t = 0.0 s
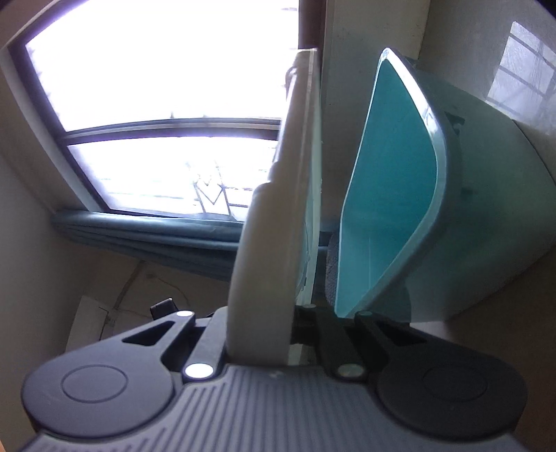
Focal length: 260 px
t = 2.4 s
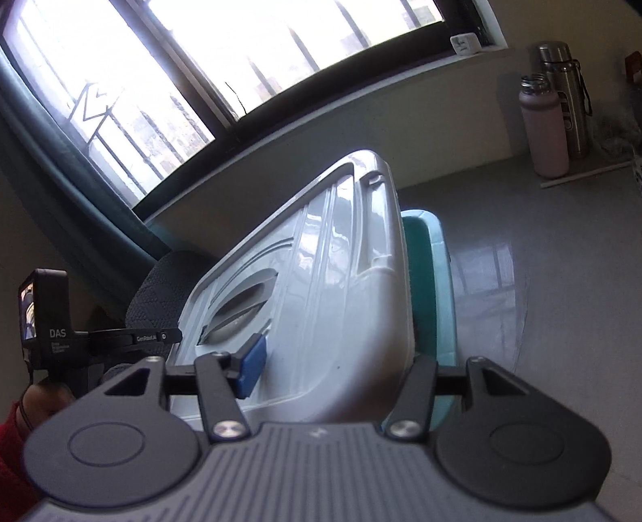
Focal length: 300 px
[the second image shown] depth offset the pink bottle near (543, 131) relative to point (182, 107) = -44.0 centimeters
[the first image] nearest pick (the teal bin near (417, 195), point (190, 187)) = the teal bin near (417, 195)
